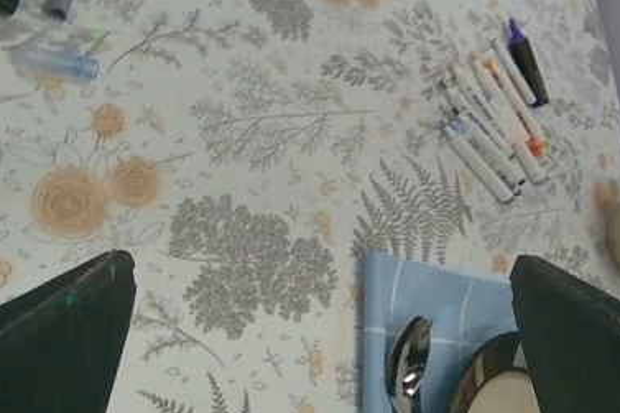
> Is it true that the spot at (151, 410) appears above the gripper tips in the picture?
No.
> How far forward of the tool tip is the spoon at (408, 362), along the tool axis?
Around 4.5 inches forward.
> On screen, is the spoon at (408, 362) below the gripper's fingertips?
Yes.
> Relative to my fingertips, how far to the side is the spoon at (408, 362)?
It's 2.3 inches to the right.
